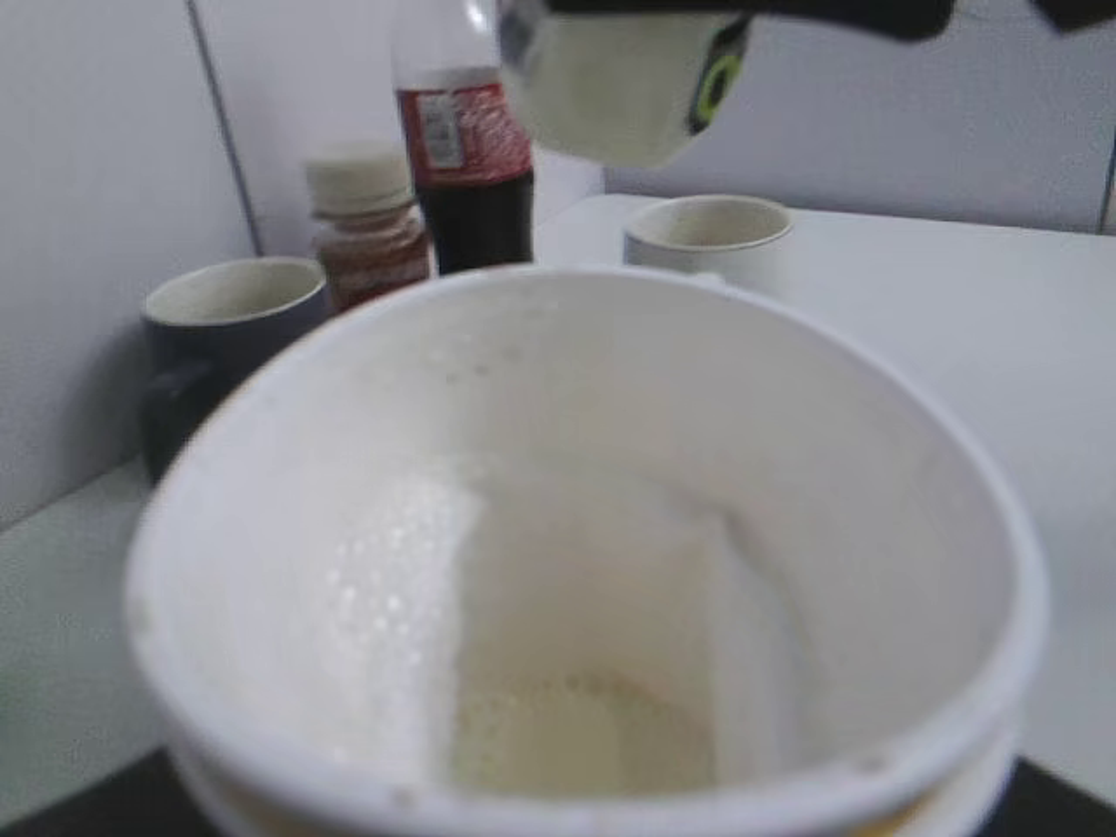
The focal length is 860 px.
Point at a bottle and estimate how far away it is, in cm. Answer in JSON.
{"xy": [374, 243], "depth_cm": 26.7}
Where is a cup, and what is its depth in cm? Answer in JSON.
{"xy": [719, 225], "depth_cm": 46.0}
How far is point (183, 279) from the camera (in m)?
0.398
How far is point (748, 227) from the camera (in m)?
0.449
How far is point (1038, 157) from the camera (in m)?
0.638
